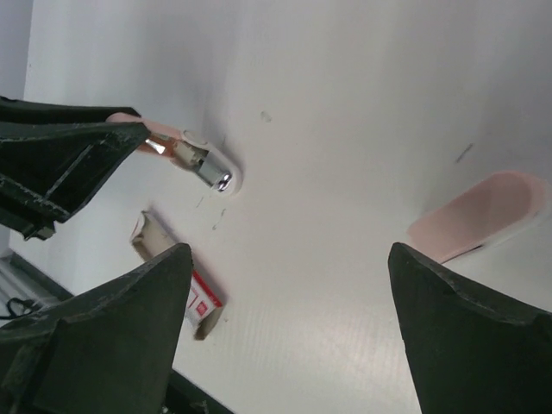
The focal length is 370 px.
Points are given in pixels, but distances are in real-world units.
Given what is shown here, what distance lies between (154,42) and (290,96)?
0.210 metres

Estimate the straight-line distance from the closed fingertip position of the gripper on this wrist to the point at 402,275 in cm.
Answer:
4.4

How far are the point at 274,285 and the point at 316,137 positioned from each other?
4.38 inches

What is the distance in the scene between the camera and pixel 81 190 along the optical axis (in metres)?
0.258

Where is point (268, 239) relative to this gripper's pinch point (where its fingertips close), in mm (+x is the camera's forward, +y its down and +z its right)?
(129, 7, -11)

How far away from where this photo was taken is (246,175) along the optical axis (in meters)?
0.297

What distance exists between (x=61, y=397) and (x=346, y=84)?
0.224m

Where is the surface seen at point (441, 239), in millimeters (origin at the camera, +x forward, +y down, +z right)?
(165, 15, 75)

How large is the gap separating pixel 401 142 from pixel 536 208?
86mm

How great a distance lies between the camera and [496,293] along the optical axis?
91 mm

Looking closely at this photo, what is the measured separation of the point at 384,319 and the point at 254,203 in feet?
0.426

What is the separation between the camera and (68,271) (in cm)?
51.5

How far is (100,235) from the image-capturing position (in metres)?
0.459

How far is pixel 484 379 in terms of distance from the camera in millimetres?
74

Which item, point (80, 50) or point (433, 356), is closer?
point (433, 356)

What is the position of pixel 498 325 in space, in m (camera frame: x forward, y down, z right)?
(0.070, 0.023, 0.044)

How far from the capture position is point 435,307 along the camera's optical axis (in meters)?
0.099

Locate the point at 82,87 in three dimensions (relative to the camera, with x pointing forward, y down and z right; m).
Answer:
(0.515, -0.163, -0.263)

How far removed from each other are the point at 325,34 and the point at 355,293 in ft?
0.572

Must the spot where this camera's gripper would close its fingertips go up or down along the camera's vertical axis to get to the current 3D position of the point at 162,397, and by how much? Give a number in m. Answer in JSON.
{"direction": "down", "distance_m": 0.043}

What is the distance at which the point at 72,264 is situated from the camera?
50.7 centimetres

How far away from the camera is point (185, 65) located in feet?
1.182

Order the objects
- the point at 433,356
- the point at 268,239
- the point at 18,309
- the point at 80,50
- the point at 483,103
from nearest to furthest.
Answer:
the point at 433,356, the point at 483,103, the point at 268,239, the point at 80,50, the point at 18,309

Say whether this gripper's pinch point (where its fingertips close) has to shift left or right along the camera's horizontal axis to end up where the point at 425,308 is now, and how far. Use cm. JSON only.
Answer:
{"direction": "right", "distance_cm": 3.8}

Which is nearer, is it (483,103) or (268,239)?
(483,103)

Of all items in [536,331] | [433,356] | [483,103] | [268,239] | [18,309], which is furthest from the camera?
[18,309]
